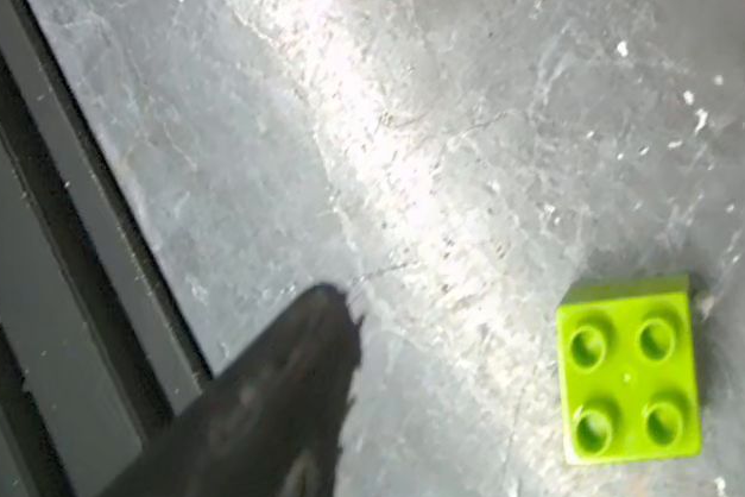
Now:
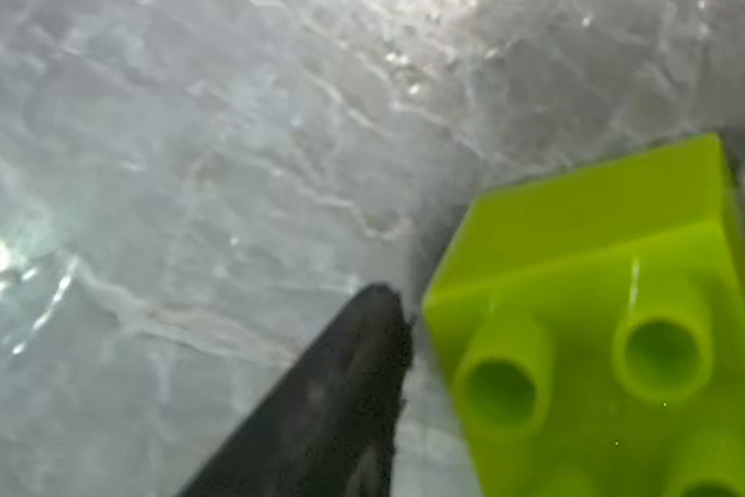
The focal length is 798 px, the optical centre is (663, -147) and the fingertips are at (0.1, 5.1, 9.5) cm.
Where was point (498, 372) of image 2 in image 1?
[583, 341]
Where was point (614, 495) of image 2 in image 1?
[623, 408]
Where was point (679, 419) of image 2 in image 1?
[655, 375]
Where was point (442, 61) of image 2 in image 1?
[569, 213]
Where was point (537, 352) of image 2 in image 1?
[603, 331]
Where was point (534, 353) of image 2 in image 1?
[602, 331]
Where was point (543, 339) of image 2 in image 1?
[605, 329]
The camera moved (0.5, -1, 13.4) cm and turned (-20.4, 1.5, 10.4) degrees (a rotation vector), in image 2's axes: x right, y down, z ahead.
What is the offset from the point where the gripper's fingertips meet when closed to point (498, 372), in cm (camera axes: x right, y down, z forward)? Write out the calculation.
Match in image 1: (583, 341)
Lens distortion: small, but non-square pixels can throw off triangulation
Depth by eye ≈ 8.0 cm
Right of the camera ≈ -1.7 cm
Down from the camera ≈ 4.8 cm
Offset = (right, down, depth) − fingertips = (-1.7, 4.8, 8.0) − (0.1, 5.1, 9.5) = (-1.8, -0.3, -1.5) cm
If I closed now, would that point be between the fingertips? yes
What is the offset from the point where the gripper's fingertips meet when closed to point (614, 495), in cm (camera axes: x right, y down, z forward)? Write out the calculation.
Match in image 1: (623, 408)
Lens distortion: small
Corrected for the turn = (623, 408) rotated by (20.4, -1.5, -10.4) degrees = (672, 60)
Shift in y = 60 − 495 = -435 px
Pixels from centre = 60 − (-147) = 207 px
Depth = (focal length × move down − pixels from centre × move ahead) / shift = (798 × (-1) − 207 × 13.4) / (-435) = (-798 − 2773.8) / (-435) = -3571.8 / (-435) = 8.2 cm
Right of the camera ≈ -0.5 cm
Down from the camera ≈ 6.2 cm
Offset = (right, down, depth) − fingertips = (-0.5, 6.2, 8.2) − (0.1, 5.1, 9.5) = (-0.6, 1.1, -1.3) cm
If I closed now, would that point be between the fingertips? yes
